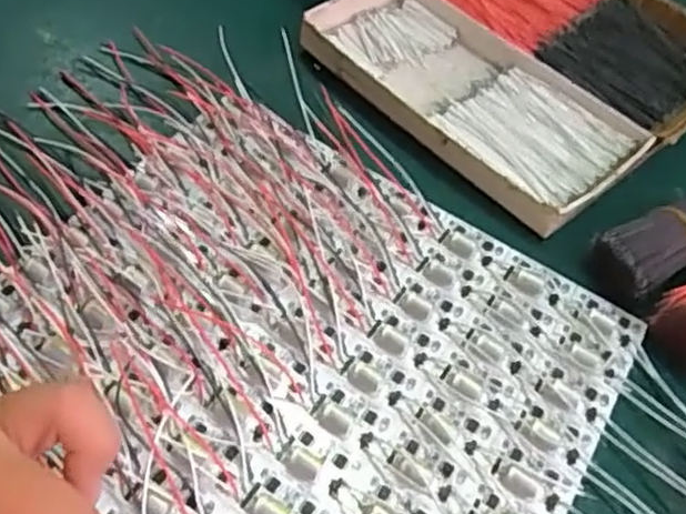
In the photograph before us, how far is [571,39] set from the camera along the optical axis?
463 mm

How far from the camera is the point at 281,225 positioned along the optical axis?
35.5 cm

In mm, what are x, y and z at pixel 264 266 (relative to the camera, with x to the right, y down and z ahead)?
(-36, 4, 339)

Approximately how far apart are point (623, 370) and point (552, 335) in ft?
0.106

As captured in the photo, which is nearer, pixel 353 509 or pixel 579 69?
pixel 353 509

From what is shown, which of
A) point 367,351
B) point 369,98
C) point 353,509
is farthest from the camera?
point 369,98

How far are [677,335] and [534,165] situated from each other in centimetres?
10.8

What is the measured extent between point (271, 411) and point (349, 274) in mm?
73

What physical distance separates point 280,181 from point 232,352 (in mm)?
95

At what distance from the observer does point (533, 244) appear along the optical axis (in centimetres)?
37.4

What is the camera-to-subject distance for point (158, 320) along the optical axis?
0.317 meters

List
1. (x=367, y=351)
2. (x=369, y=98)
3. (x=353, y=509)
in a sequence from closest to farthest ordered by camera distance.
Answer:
(x=353, y=509), (x=367, y=351), (x=369, y=98)

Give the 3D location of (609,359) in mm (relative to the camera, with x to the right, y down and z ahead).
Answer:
(115, 43, 340)

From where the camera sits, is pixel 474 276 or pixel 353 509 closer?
pixel 353 509

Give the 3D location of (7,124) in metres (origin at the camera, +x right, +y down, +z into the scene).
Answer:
(-0.172, -0.068, 0.372)

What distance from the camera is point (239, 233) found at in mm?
350

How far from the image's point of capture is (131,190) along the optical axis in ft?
1.149

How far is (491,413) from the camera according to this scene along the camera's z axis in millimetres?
316

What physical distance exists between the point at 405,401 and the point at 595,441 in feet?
0.254

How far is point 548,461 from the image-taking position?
1.007 ft

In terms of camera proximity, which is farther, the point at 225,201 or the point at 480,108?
the point at 480,108

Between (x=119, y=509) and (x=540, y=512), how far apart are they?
155 millimetres

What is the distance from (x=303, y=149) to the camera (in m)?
0.380
